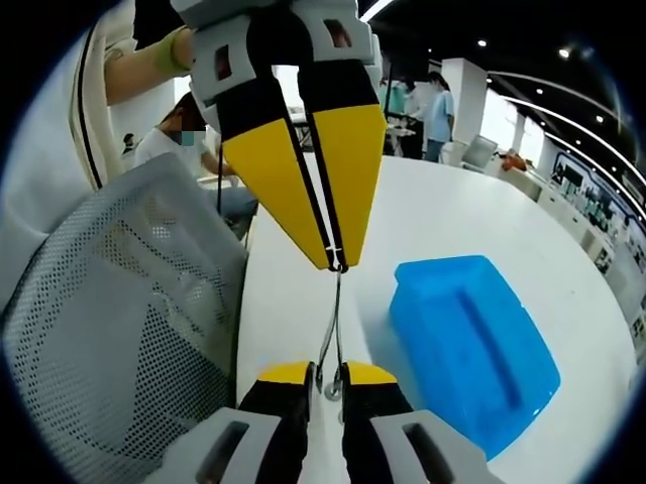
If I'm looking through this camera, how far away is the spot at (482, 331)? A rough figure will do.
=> Roughly 0.17 m
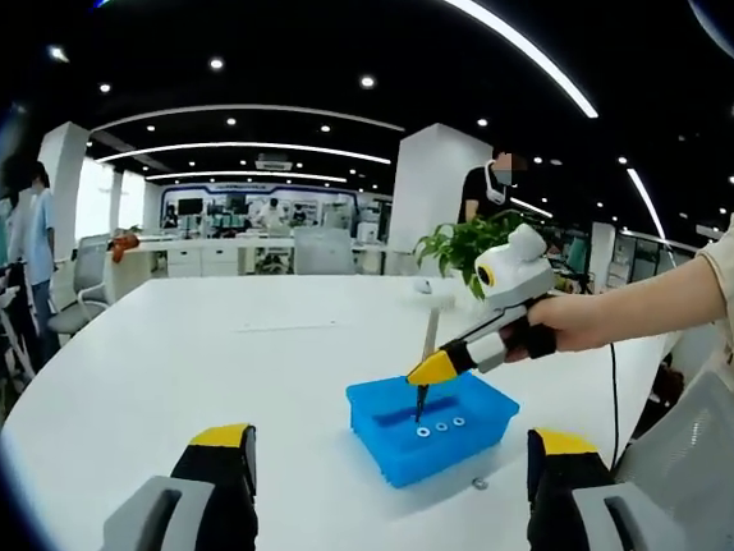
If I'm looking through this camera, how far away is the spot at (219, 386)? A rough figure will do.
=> Roughly 0.32 m
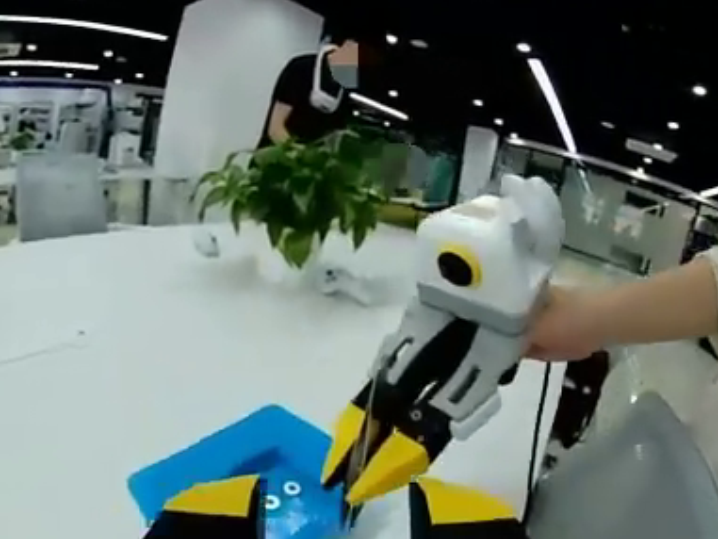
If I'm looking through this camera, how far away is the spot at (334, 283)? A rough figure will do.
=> Roughly 0.83 m
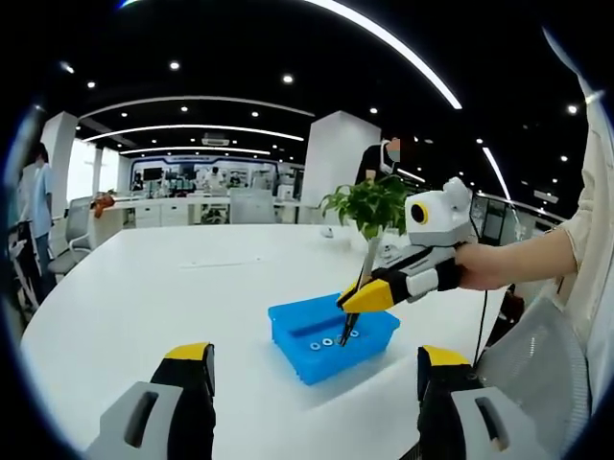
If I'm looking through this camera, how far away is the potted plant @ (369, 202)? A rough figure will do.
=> Roughly 0.71 m
